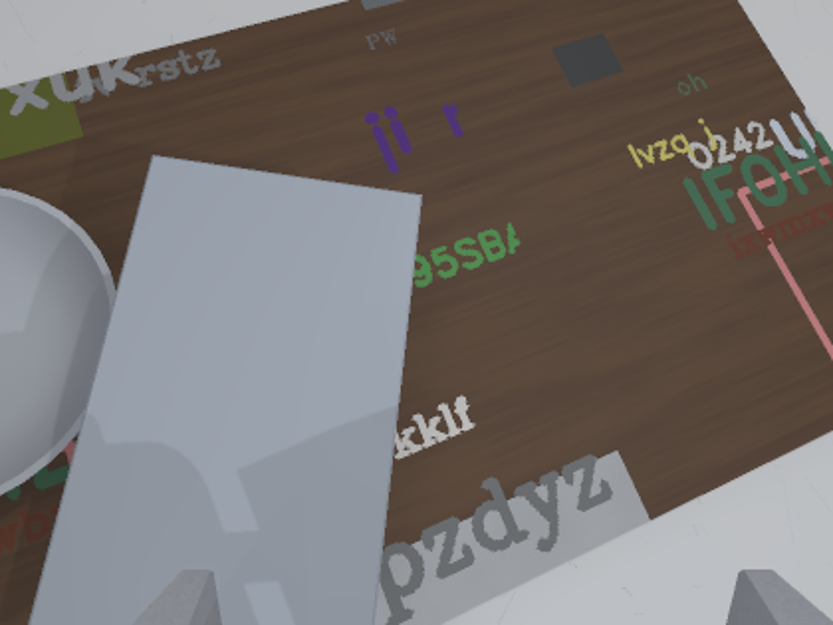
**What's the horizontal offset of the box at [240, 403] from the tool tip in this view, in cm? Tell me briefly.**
It's 5.9 cm left.

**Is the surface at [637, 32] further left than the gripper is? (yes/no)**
No

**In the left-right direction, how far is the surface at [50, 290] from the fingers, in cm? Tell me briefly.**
Maybe 15.5 cm left.

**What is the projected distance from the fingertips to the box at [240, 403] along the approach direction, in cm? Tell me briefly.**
7.1 cm in the pointing direction.

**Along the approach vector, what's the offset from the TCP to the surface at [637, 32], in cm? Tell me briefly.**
28.6 cm in the pointing direction.

